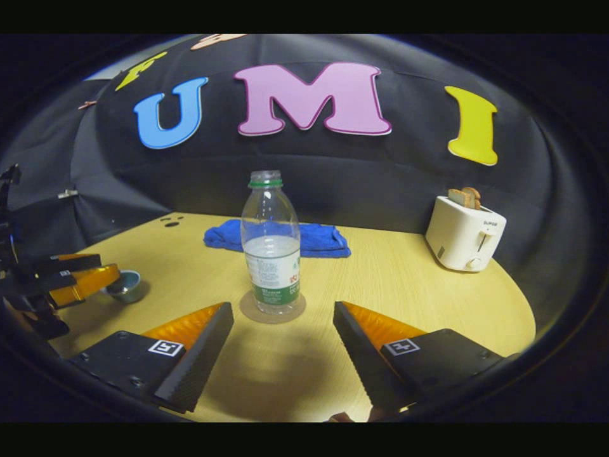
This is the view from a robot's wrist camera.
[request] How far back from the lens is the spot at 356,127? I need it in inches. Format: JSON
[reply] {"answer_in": 18.4}
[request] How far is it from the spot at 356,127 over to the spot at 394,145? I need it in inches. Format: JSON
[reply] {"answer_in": 4.6}
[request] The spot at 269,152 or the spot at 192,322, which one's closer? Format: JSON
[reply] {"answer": "spot at 192,322"}
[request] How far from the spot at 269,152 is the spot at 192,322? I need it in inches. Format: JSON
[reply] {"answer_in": 21.0}
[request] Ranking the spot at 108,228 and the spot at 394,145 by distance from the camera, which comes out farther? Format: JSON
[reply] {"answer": "spot at 108,228"}
